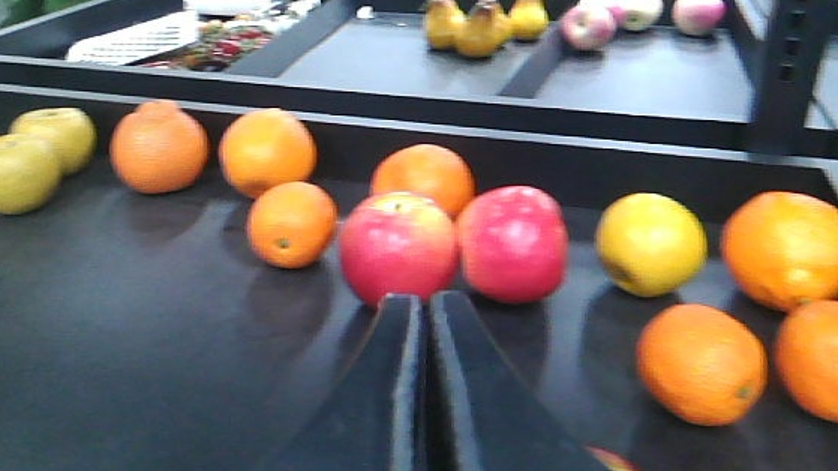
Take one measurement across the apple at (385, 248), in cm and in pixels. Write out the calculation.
Real span ≈ 9.0 cm
Edges: (341, 254), (457, 240)
Span in the image = √((457 - 341)² + (254 - 240)²) = 117 px
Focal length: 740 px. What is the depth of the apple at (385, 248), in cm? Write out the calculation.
Depth = focal length × real span / span in the image = 740 × 9.0 / 117 = 56.9 cm
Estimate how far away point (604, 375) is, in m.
0.53
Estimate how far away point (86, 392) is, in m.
0.51
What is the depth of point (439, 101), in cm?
86.6
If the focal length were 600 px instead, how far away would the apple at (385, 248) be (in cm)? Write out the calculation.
Depth = focal length × real span / span in the image = 600 × 9.0 / 117 = 46.2 cm
